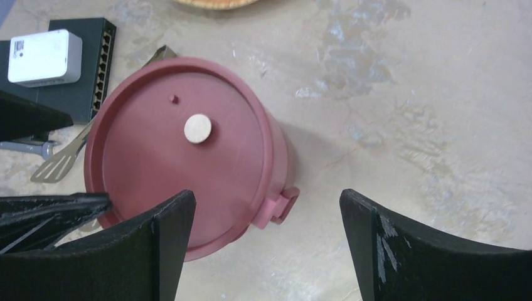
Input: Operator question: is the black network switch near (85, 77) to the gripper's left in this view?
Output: yes
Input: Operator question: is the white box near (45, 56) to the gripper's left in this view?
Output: yes
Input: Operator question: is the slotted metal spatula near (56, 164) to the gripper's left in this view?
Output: yes
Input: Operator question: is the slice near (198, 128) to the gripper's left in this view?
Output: yes
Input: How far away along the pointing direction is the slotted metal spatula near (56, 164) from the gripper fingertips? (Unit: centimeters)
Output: 21.3
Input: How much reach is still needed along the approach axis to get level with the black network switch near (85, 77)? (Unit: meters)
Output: 0.297
